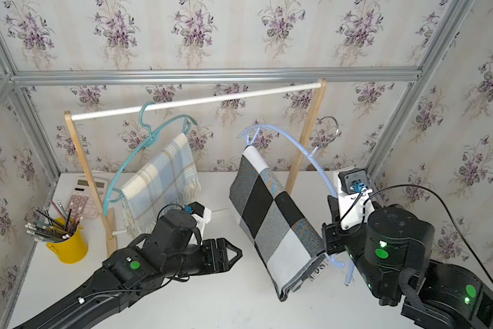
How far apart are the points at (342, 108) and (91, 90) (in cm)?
81.2
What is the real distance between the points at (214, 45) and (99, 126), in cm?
47.0
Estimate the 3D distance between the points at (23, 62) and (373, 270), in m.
1.027
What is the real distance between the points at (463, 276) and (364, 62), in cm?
76.7
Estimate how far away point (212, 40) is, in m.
0.922
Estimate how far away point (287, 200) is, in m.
0.695
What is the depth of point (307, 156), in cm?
62.0
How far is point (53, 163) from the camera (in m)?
1.207
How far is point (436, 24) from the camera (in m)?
0.881
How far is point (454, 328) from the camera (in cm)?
38.9
